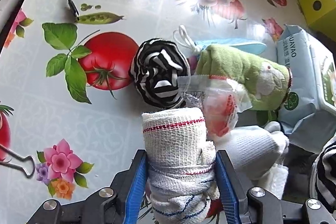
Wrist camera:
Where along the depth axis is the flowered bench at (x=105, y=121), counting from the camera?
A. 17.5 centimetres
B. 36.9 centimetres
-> A. 17.5 centimetres
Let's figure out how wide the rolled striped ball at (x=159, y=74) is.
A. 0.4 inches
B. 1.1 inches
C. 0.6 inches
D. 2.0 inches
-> D. 2.0 inches
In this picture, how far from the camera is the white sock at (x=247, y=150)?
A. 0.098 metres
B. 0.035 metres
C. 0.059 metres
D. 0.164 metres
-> D. 0.164 metres
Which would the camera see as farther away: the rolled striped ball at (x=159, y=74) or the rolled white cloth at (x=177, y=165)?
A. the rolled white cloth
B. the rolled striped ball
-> B. the rolled striped ball
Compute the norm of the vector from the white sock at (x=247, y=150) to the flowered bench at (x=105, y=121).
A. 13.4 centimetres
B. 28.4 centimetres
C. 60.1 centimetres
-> A. 13.4 centimetres
